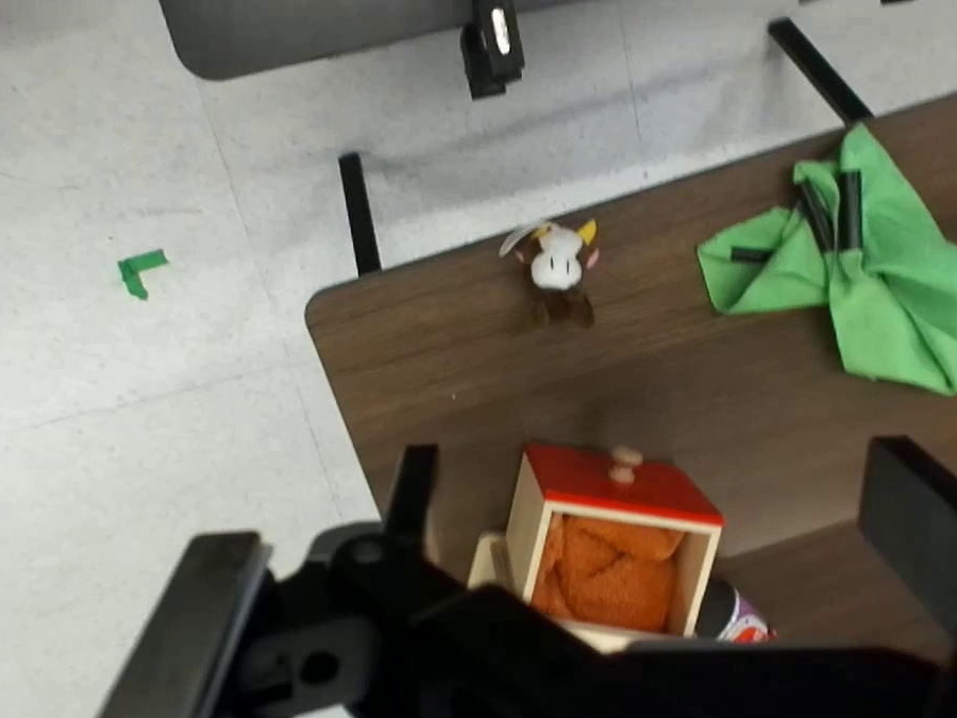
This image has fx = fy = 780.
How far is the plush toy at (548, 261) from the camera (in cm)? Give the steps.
Physical size ≈ 6.7 cm
Edges: (548, 221), (550, 322)
Apparent size = √((550 − 548)² + (322 − 221)²) = 101 px
Distance from the camera = focal length × physical size ÷ apparent size = 780 × 6.7 ÷ 101 = 51.7 cm
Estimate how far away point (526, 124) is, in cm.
121.5
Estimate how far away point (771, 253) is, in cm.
52.4
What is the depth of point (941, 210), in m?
0.527
